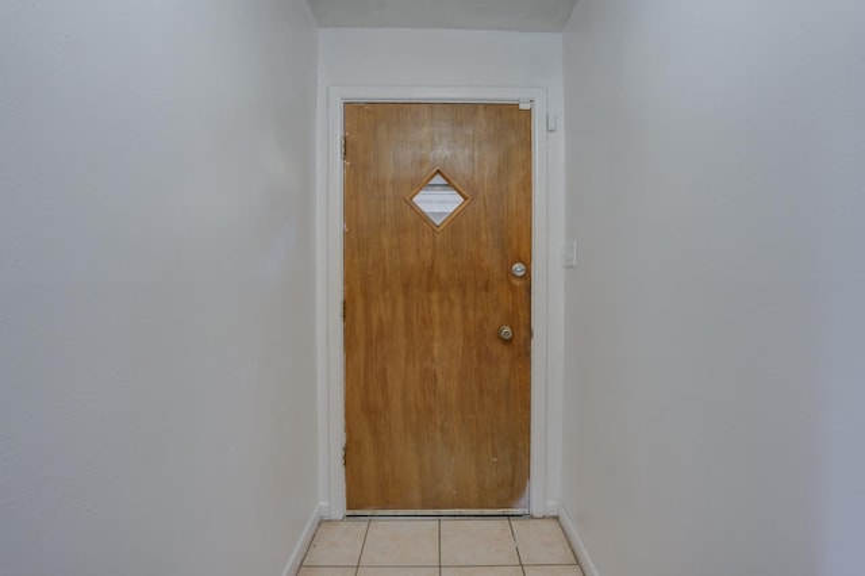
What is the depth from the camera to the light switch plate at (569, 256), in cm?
191.7
